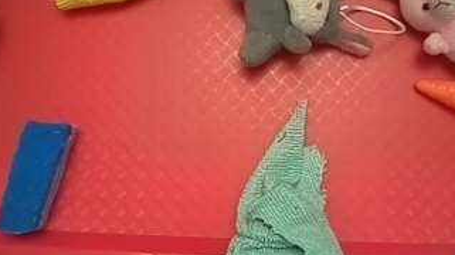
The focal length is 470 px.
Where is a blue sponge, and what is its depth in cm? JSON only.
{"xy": [43, 150], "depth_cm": 27.0}
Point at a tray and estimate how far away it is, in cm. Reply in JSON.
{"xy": [427, 186], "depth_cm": 27.4}
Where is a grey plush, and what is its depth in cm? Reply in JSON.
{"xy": [270, 34], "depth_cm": 25.8}
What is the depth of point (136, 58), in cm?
28.8
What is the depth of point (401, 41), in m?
0.282
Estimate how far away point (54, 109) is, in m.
0.287
